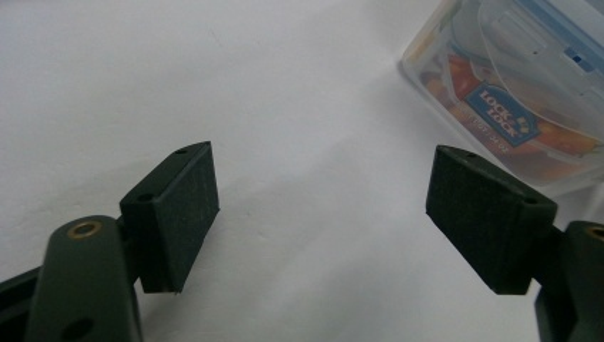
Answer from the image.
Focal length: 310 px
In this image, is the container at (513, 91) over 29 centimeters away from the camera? nope
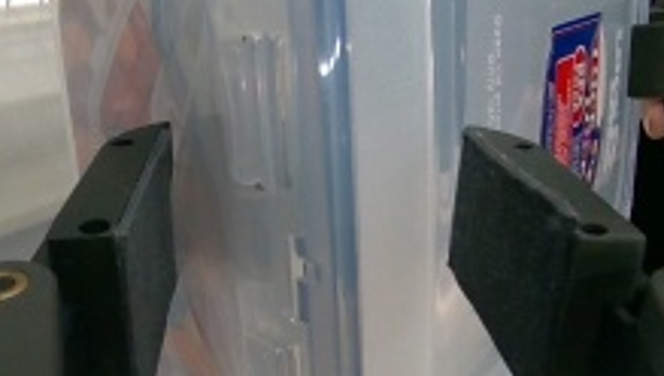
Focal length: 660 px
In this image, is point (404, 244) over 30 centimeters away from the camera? nope
